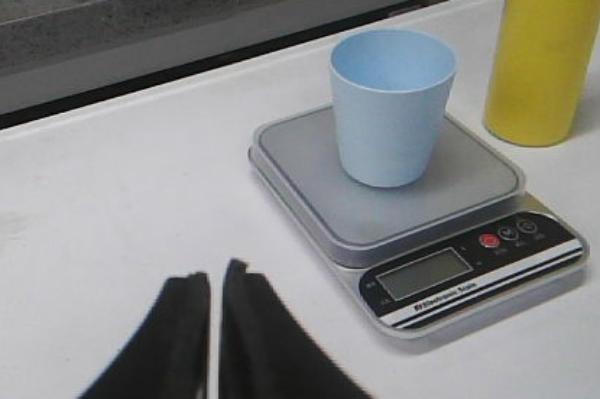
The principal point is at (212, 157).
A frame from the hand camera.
- Assuming the axes x right, y down, z forward, what is the location of the cup in centimetres relative to the camera?
= (11.8, -5.2, 46.6)
